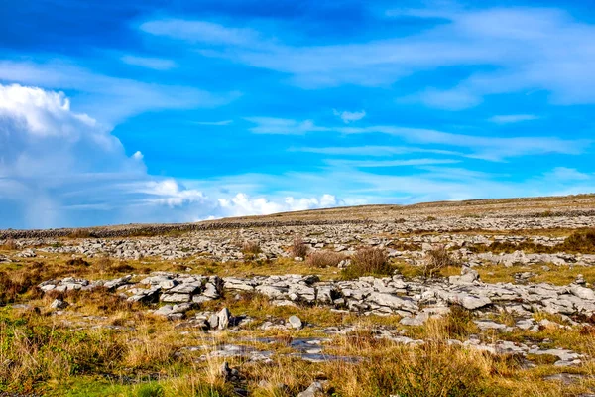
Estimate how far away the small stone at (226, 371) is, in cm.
767.2
